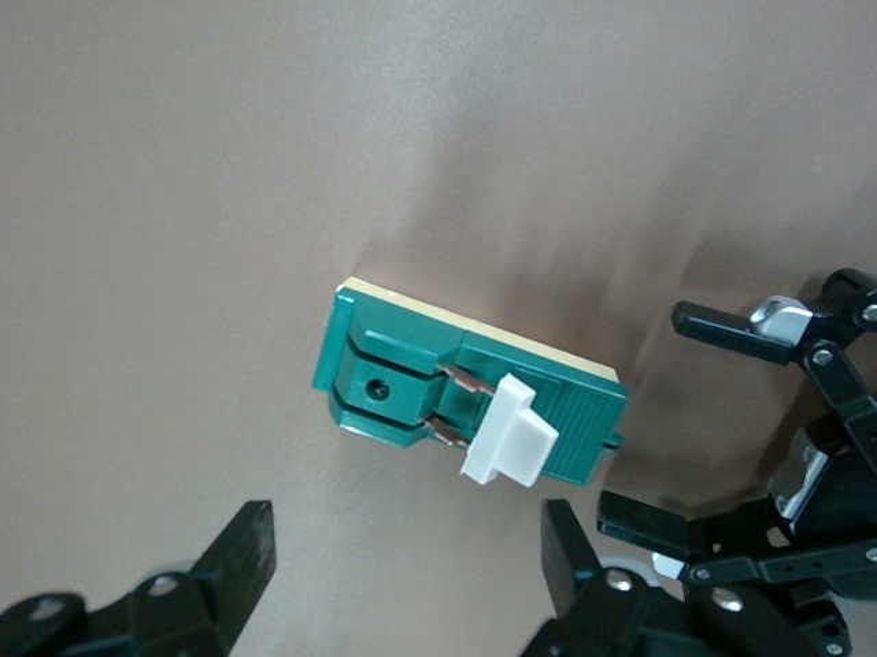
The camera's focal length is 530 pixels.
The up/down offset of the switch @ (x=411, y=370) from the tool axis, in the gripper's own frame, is 1.7 in up.
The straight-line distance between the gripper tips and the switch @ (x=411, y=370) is 2.0 in.
